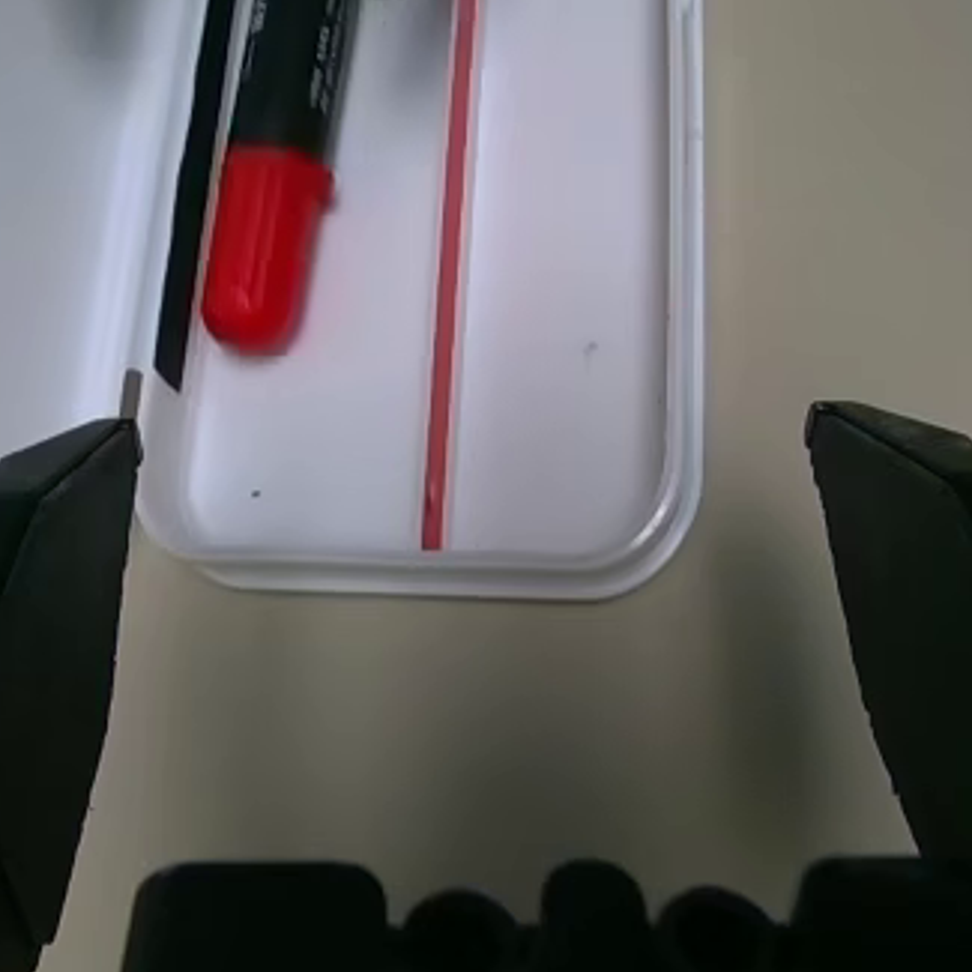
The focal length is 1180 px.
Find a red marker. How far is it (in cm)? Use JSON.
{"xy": [267, 136], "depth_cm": 19.3}
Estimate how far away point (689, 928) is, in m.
0.06
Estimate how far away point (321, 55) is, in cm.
19.9
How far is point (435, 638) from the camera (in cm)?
17.3
